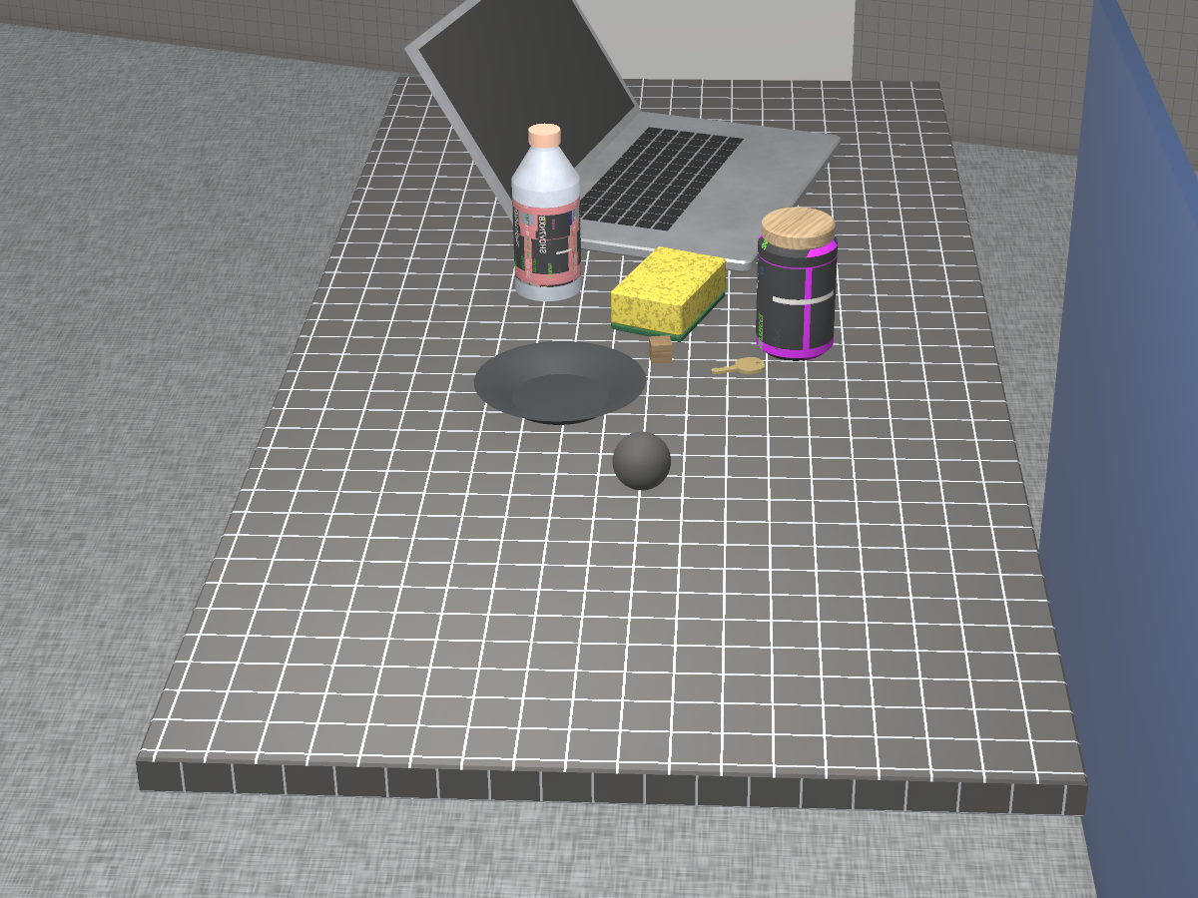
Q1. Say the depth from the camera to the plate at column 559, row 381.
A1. 2.02 m.

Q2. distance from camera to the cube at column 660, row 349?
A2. 2.05 m.

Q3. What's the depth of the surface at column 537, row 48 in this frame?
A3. 2.43 m.

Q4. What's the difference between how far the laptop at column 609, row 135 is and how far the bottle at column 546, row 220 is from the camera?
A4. 0.37 m.

